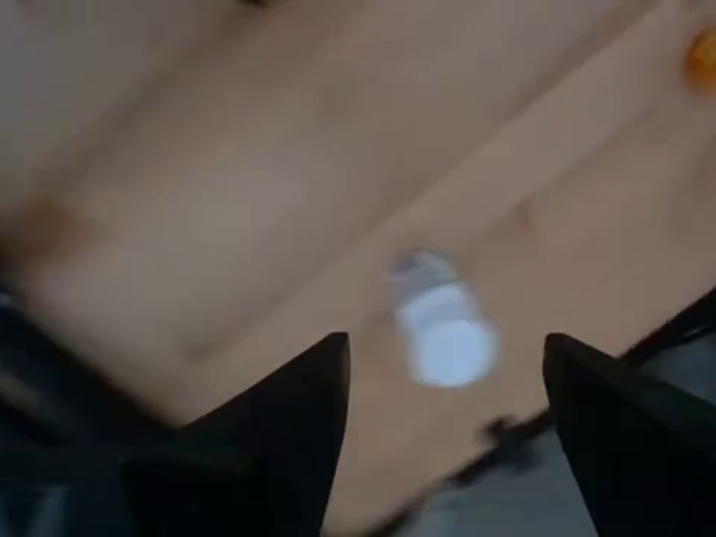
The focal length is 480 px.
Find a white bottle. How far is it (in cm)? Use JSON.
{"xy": [437, 319], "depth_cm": 24.1}
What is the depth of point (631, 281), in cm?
35.1
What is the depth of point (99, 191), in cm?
26.5
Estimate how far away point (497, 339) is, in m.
0.351
